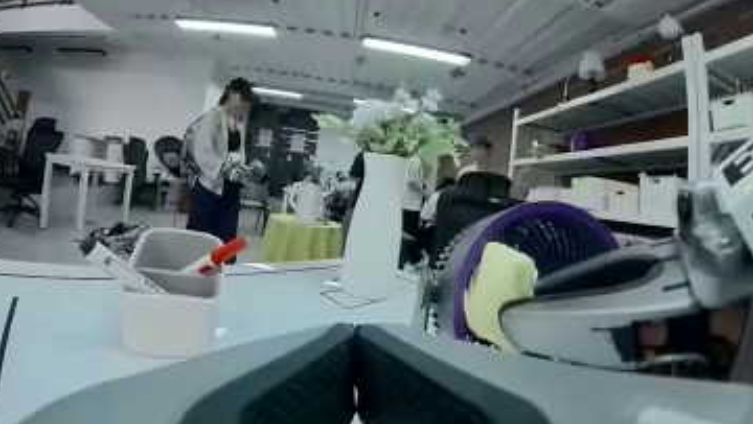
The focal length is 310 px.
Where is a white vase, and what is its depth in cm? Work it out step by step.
Position in the image: (375, 230)
Edges: (351, 224), (401, 230)
Apparent size = √((401 − 351)² + (230 − 224)²) = 50 px
Physical size ≈ 8.3 cm
Distance = focal length × physical size ÷ apparent size = 310 × 8.3 ÷ 50 = 51.5 cm
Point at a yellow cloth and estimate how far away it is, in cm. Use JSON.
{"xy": [291, 243], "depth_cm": 186.4}
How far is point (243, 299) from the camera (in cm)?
41.4
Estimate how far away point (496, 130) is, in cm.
453.7
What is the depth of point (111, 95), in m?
4.085
